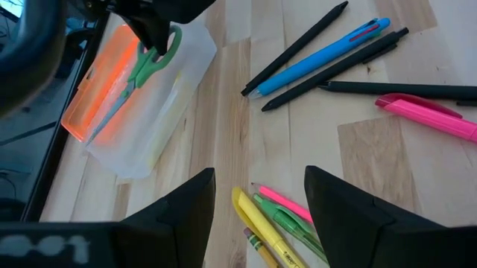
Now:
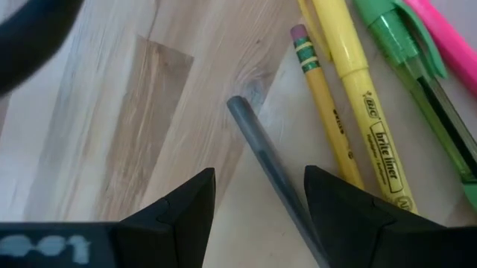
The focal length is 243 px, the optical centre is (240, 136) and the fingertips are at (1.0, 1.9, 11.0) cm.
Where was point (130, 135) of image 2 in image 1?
out of view
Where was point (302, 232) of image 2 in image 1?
out of view
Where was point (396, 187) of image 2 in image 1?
out of view
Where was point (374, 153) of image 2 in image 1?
out of view
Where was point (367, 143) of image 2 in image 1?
out of view
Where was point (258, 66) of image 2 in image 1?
[237, 254]
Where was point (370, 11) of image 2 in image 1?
[270, 213]
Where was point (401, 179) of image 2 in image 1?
out of view
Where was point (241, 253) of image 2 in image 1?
out of view
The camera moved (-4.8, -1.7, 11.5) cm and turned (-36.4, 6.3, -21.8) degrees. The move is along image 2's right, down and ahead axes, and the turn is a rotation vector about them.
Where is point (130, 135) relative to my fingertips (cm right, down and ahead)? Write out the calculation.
Same point in image 1: out of view, so can't triangulate
Estimated depth ≈ 14.3 cm
Right of the camera = (x − centre x) × depth ÷ focal length = (130 − 240) × 14.3 ÷ 243 = -6.5 cm
Down from the camera = (y − centre y) × depth ÷ focal length = (135 − 136) × 14.3 ÷ 243 = -0.1 cm
Offset = (right, down, depth) − fingertips = (-6.5, -0.1, 14.3) − (1.0, 1.9, 11.0) = (-7.5, -2.0, 3.3) cm
Between the fingers? no
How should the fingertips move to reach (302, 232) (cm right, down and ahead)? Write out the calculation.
Same point in image 1: out of view, so can't triangulate
Estimated depth ≈ 11.2 cm
Right of the camera = (x − centre x) × depth ÷ focal length = (302 − 240) × 11.2 ÷ 243 = 2.9 cm
Down from the camera = (y − centre y) × depth ÷ focal length = (232 − 136) × 11.2 ÷ 243 = 4.4 cm
Offset = (right, down, depth) − fingertips = (2.9, 4.4, 11.2) − (1.0, 1.9, 11.0) = (1.9, 2.5, 0.2) cm
Between the fingers? no
